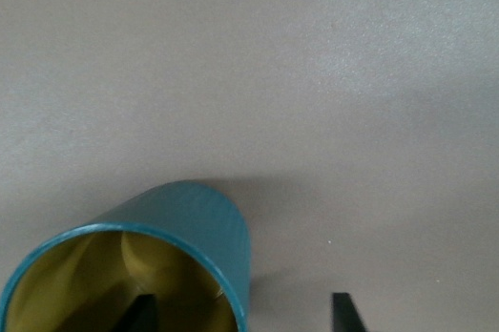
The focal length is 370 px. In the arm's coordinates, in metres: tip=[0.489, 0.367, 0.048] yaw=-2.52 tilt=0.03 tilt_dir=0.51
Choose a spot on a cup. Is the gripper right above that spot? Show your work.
Cup: pixel (203, 222)
Going straight down, the gripper lands at: (244, 305)
Gap right in the image ≈ -0.013 m
Gap up in the image ≈ 0.042 m
Image right, in the arm's axes = (cos(yaw), sin(yaw)) = (cos(-2.52), sin(-2.52)) = (-0.813, -0.582)
Image up, in the arm's axes = (-sin(yaw), cos(yaw)) = (0.582, -0.813)
Move = gap right × image right + gap up × image up = -0.013 × (-0.813, -0.582) + 0.042 × (0.582, -0.813) = (0.035, -0.027) m
New position = tip + move = (0.489, 0.367) + (0.035, -0.027) = (0.524, 0.340) m
Length of the move = √(0.035² + (-0.027)²) = 0.044 m
Lined up (within 0.02 m)? 0.044 ≥ 0.02, so no
